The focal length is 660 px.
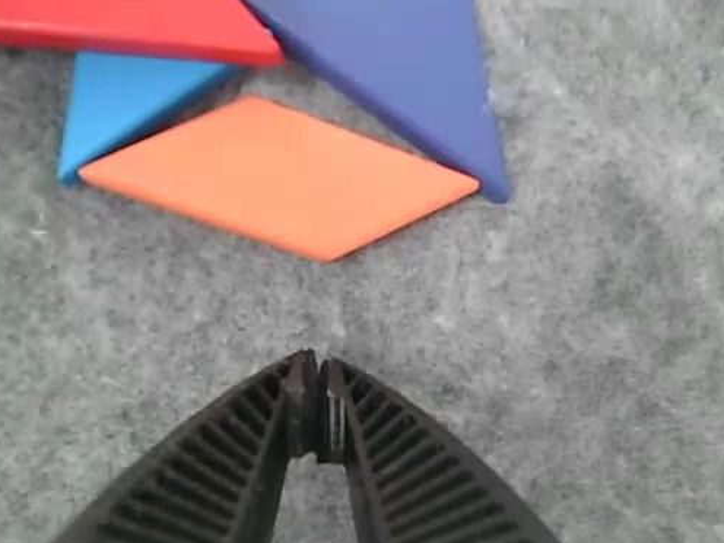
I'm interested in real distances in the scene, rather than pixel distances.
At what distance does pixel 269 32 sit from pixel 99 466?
8.9 cm

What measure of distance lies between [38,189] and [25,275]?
0.66 inches

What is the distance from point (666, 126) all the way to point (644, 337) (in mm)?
49

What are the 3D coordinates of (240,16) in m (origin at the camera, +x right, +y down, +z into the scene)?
(-0.023, -0.047, 0.122)

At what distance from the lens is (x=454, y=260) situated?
0.471 feet

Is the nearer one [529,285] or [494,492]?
[494,492]

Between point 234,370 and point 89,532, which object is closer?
point 89,532

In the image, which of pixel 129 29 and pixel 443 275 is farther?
pixel 443 275

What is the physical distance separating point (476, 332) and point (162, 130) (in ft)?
0.254

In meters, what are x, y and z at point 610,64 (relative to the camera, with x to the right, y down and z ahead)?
(0.057, -0.047, 0.153)

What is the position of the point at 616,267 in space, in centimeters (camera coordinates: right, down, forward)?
(5.7, -0.1, 15.1)

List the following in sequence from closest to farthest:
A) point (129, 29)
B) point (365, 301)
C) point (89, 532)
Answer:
1. point (89, 532)
2. point (129, 29)
3. point (365, 301)

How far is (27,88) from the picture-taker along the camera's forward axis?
128 millimetres

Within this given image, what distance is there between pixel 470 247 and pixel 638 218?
41mm

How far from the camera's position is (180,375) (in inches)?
5.19

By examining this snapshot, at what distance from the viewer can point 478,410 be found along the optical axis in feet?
0.471

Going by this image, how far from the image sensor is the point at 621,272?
151 millimetres

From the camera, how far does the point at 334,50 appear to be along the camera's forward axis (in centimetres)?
13.0

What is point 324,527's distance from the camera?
0.447 feet

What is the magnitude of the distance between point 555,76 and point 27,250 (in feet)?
0.385

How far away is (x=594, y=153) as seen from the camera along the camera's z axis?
15.1 centimetres

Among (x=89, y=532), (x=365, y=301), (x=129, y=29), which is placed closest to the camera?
(x=89, y=532)

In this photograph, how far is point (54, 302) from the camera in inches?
5.02
